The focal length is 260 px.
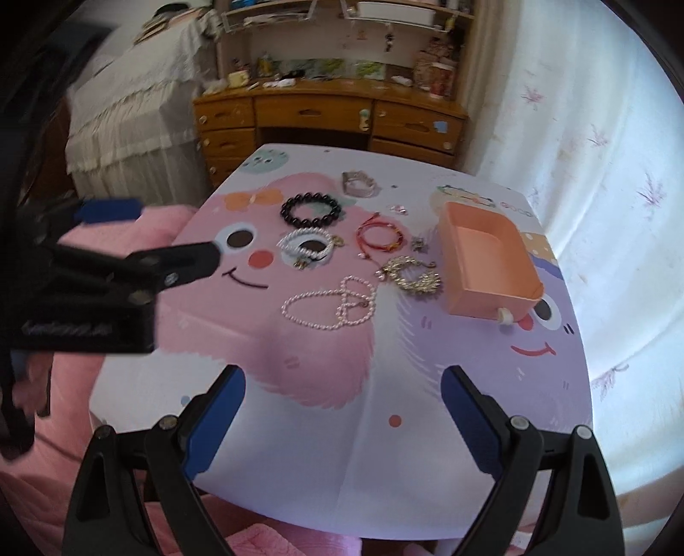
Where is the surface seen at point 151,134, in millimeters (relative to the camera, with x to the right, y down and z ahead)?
(-959, -804, 857)

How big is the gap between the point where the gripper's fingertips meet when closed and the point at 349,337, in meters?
0.149

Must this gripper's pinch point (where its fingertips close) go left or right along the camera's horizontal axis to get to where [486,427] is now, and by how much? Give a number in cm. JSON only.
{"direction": "right", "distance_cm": 4.8}

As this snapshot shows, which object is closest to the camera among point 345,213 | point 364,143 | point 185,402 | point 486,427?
point 486,427

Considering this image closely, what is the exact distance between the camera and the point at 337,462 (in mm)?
203

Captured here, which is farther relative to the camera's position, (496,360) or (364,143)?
(364,143)

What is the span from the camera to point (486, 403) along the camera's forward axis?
81 millimetres

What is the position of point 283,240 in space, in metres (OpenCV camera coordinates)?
(-0.084, -0.076, 0.354)

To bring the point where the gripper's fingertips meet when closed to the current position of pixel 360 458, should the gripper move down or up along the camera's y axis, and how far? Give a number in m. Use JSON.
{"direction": "down", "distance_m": 0.113}

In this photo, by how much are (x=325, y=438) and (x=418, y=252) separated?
0.268 m

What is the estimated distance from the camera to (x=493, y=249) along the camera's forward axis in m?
0.371

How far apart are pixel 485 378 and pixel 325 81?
48.73 inches

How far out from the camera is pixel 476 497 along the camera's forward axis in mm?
176

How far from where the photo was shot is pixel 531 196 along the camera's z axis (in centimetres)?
47.6

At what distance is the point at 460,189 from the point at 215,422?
1.837 ft

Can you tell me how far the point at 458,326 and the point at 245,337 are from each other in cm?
24.5

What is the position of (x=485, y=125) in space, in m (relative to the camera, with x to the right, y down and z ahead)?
(0.415, -0.494, 0.559)

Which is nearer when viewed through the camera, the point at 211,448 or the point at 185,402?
the point at 211,448

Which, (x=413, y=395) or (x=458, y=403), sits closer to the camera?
(x=458, y=403)

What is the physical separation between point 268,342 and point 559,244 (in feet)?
1.738

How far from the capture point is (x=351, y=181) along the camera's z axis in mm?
457

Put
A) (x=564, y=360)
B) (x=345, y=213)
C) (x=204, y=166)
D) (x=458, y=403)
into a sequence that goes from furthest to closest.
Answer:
(x=204, y=166), (x=345, y=213), (x=564, y=360), (x=458, y=403)

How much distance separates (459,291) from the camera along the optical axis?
0.896ft

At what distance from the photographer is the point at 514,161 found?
0.506 meters

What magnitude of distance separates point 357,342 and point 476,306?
14.6cm

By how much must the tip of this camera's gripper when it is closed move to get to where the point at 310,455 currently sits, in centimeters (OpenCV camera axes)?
(-3.1, 11.1, 7.6)

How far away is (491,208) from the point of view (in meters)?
0.447
